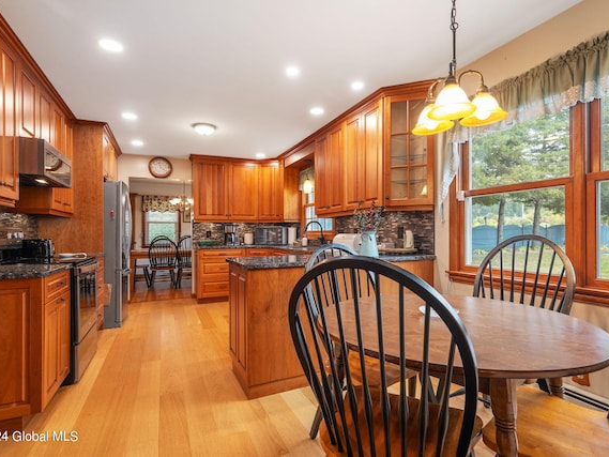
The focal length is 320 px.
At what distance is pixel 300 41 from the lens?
7.13 ft

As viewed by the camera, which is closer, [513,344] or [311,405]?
[513,344]

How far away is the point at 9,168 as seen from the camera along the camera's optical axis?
2.19 m

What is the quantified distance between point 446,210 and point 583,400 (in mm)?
1491

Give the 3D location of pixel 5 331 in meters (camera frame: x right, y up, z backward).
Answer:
(-1.57, -0.54, -1.72)

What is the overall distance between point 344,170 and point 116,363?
2734mm

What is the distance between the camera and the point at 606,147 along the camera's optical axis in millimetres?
1757

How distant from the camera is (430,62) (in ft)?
7.95

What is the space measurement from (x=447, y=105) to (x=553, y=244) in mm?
915

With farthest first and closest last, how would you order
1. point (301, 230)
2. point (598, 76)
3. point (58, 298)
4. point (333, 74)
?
point (301, 230), point (333, 74), point (58, 298), point (598, 76)

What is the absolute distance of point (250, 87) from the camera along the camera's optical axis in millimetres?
2863

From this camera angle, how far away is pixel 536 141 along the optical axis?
212cm

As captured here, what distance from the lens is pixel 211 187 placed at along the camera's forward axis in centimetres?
531

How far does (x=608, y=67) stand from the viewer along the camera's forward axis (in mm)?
1623

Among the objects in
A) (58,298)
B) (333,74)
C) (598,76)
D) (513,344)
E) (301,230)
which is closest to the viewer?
(513,344)

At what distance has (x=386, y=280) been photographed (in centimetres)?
260

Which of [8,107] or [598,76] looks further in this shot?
[8,107]

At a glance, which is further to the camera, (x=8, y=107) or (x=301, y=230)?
(x=301, y=230)

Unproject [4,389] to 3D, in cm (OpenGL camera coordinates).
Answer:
(-158, -85, -172)

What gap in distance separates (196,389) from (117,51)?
7.97 ft

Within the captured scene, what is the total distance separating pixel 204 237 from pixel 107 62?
11.2 feet

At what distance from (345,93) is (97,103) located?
2.43m

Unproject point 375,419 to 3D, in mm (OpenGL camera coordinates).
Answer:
(232, -622, -1037)
